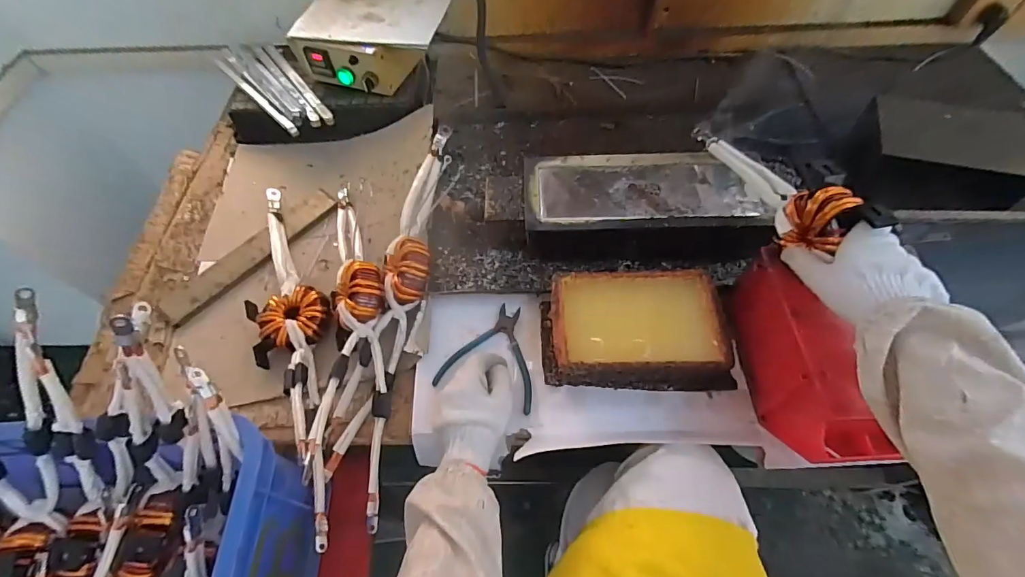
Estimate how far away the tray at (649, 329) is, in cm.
56.2
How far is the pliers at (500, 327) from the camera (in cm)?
59.2
